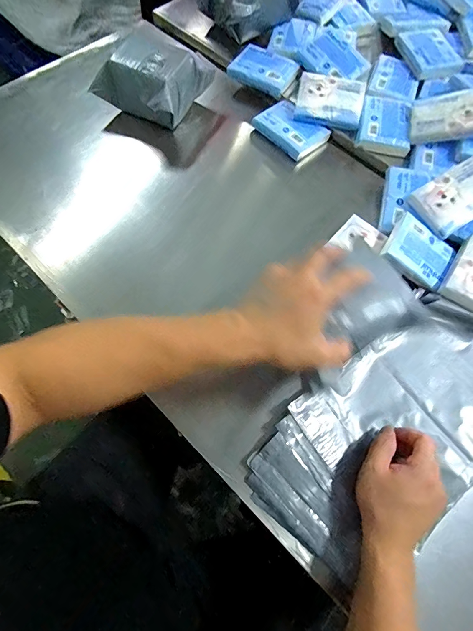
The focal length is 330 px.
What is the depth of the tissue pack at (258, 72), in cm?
63.1
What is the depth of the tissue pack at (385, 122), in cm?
57.8
